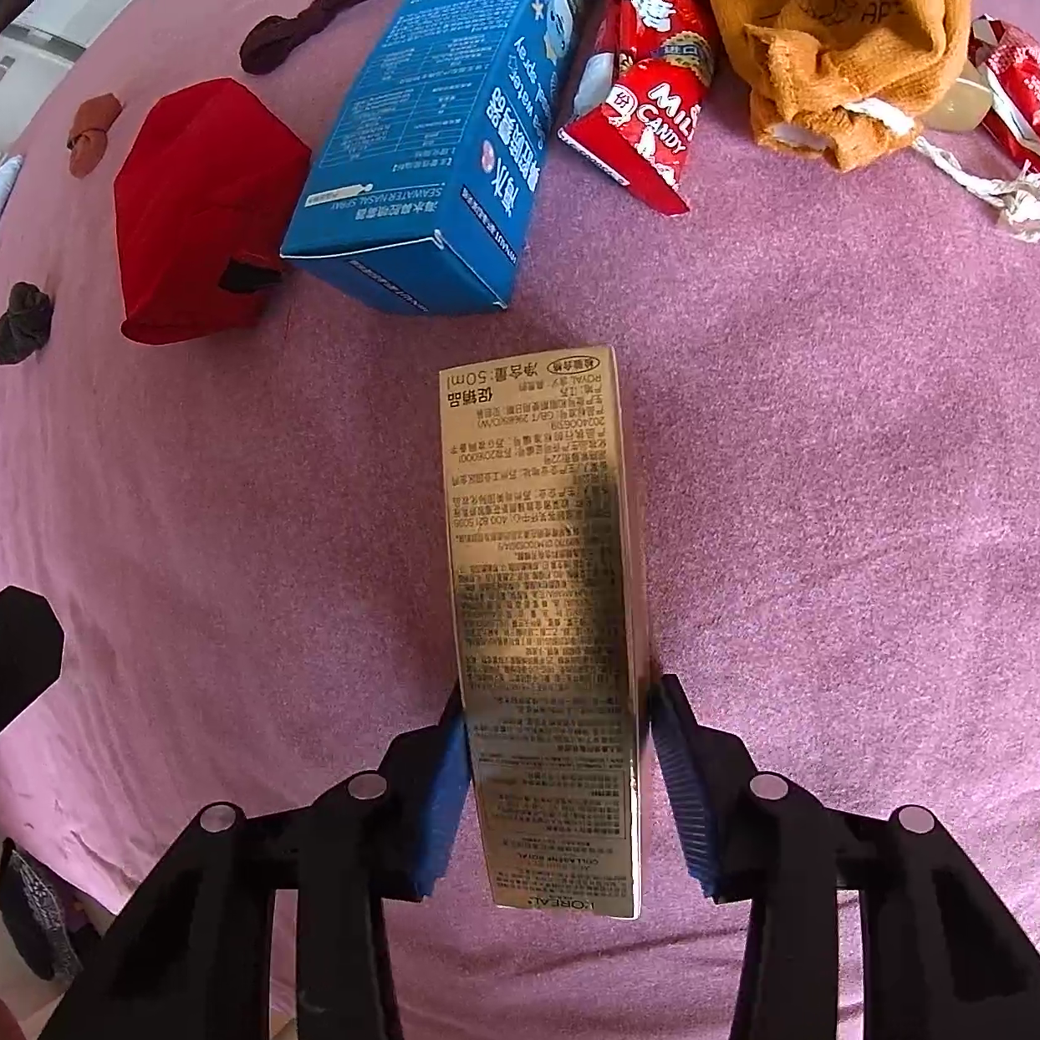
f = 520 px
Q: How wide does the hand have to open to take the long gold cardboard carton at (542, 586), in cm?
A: 3.7 centimeters
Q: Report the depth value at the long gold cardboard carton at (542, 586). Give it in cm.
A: 9.7 centimeters
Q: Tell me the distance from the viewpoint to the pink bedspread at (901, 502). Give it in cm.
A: 9.5 centimeters
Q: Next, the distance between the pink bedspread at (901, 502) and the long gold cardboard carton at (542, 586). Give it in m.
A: 0.081 meters
